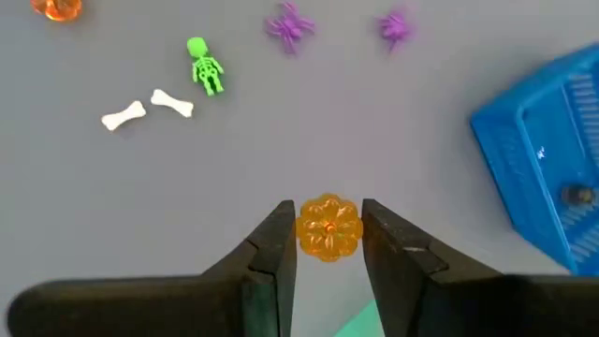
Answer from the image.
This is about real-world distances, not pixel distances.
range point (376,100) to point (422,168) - 67 mm.
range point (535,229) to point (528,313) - 249 mm.
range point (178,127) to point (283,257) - 152 mm.
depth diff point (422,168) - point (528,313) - 202 mm.
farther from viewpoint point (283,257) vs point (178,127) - Point (178,127).
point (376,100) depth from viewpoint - 220 mm.
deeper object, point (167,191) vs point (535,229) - Point (535,229).
